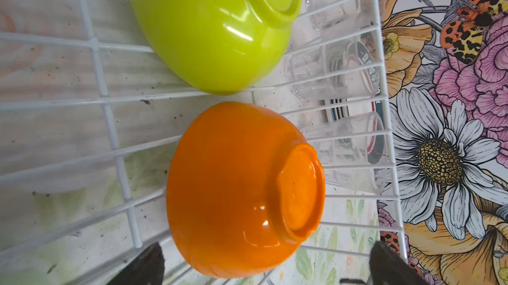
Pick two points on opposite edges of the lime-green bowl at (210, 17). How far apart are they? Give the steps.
Real size ≈ 8.7 cm
Opposite edges: (137, 17), (295, 17)
Size in pixels = 295 - 137 = 158 px
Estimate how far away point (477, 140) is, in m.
0.47
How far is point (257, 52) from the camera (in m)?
0.13
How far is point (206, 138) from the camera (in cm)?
12.7
